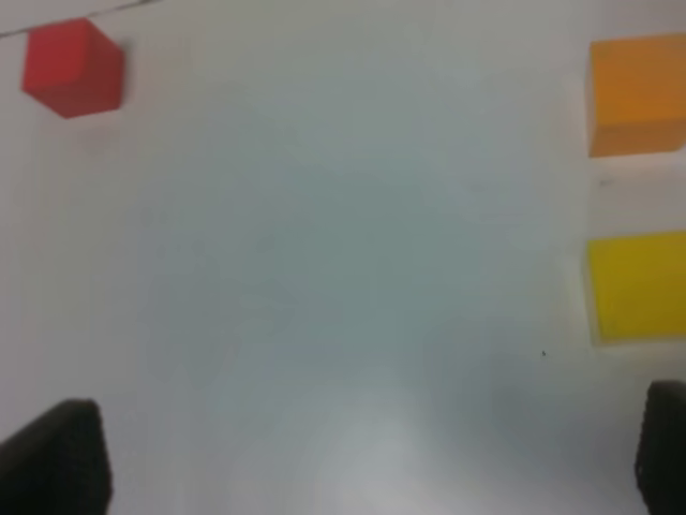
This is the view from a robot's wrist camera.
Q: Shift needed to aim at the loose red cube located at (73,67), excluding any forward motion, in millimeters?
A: left by 152; up by 35
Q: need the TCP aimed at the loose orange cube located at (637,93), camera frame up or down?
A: up
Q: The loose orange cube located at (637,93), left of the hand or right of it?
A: right
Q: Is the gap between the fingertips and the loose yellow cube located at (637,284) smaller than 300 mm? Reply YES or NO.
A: YES
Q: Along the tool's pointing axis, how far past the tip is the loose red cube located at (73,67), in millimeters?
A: 278
